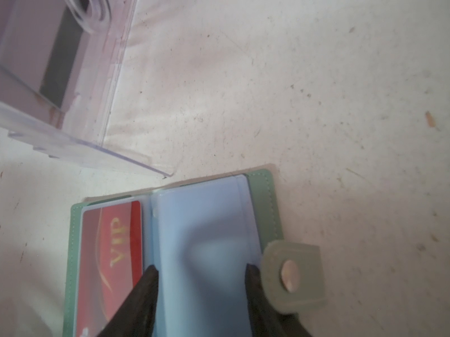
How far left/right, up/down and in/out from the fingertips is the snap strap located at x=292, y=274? 1.4 inches to the right / 0.9 inches up / 0.6 inches back
